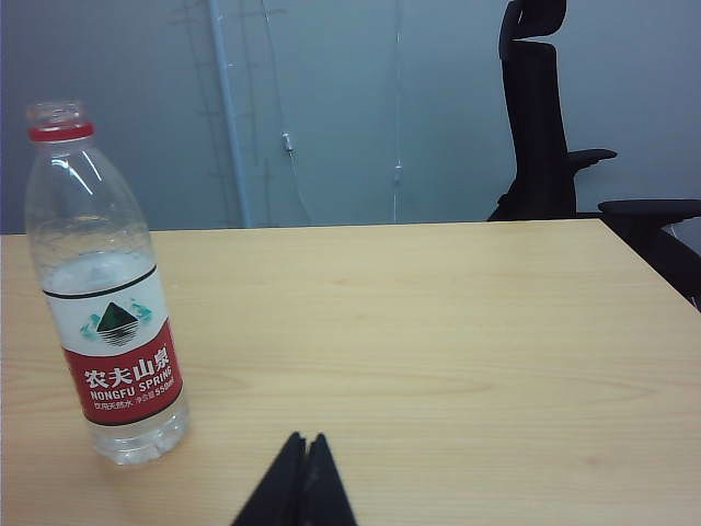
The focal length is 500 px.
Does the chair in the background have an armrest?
Yes, the chair has an armrest.
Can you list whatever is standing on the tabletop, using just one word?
Bottle
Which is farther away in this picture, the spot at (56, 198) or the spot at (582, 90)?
spot at (582, 90)
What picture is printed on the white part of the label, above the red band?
It shows a dark green mountain peak with stripes beneath it.
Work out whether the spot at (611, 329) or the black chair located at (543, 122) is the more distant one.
black chair located at (543, 122)
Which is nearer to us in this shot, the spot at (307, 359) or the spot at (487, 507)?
spot at (487, 507)
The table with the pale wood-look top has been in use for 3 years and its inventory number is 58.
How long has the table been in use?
3 years
